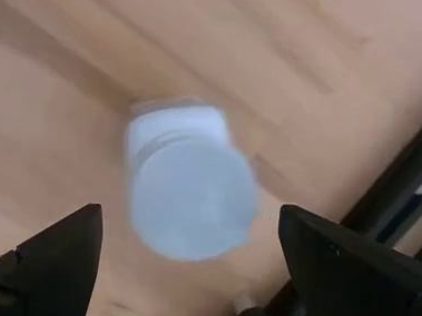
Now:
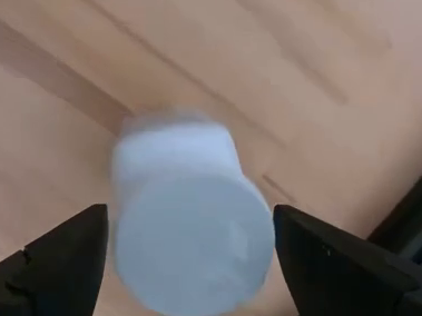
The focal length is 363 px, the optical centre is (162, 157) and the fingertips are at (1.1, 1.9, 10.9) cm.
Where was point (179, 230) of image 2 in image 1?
[184, 187]
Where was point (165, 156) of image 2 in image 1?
[169, 132]
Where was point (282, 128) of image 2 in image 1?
[273, 114]
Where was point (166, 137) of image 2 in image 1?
[172, 116]
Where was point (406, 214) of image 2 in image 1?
[381, 190]
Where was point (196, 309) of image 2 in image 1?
[198, 253]
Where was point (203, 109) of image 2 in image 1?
[202, 96]
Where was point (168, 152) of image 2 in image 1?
[175, 128]
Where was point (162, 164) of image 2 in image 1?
[169, 136]
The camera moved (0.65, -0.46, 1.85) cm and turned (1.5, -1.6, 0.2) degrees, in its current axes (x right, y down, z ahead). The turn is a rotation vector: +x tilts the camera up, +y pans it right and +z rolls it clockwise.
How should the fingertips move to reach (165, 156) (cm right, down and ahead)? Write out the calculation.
In image 1: (169, 132)
Lens distortion: small
Without the rotation = (169, 132) rotated by (-1.5, 1.6, -0.2) degrees = (179, 141)
Shift in y = 141 - 156 = -15 px
Pixels from centre = 141 - 157 = -16 px
Depth = (focal length · move down - pixels from centre · move ahead) / shift = (363 · (-0.46) - (-16) · 1.85) / (-15) = (-166.98 - (-29.6)) / (-15) = -137.38 / (-15) = 9.2 cm
Right of the camera = (x - centre x) · depth / focal length = (165 - 162) · 9.2 / 363 = 0.1 cm
Down from the camera = (y - centre y) · depth / focal length = (156 - 157) · 9.2 / 363 = 0.0 cm
From the fingertips = (right, down, depth) - fingertips = (0.1, 0.0, 9.2) - (1.1, 1.9, 10.9) = (-1.0, -1.9, -1.7) cm
If I closed now, would that point be between the fingertips? no
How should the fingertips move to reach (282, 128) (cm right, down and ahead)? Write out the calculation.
In image 1: (273, 114)
Lens distortion: small
Without the rotation = (273, 114) rotated by (-1.5, 1.6, -0.2) degrees = (284, 123)
Shift in y = 123 - 128 = -5 px, too small to triangulate
Estimated depth ≈ 16.9 cm
Right of the camera = (x - centre x) · depth / focal length = (282 - 162) · 16.9 / 363 = 5.6 cm
Down from the camera = (y - centre y) · depth / focal length = (128 - 157) · 16.9 / 363 = -1.4 cm
From the fingertips = (right, down, depth) - fingertips = (5.6, -1.4, 16.9) - (1.1, 1.9, 10.9) = (4.5, -3.3, 6.0) cm
If I closed now, would that point be between the fingertips? no
